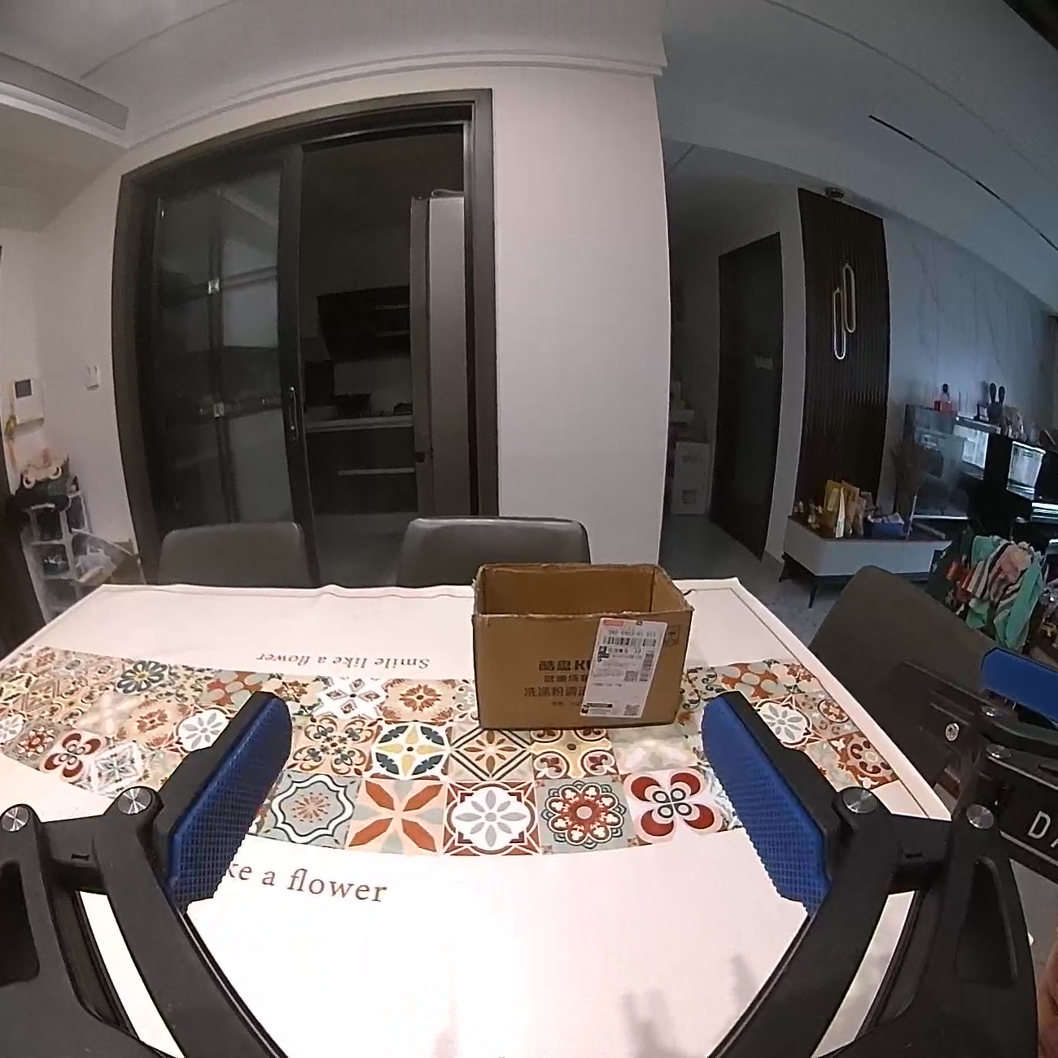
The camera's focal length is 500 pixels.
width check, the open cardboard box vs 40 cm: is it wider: no
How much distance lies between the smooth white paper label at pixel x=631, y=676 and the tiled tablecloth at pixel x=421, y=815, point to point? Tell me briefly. Estimated: 26.2 cm.
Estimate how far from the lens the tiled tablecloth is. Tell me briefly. 43.2 cm or so.
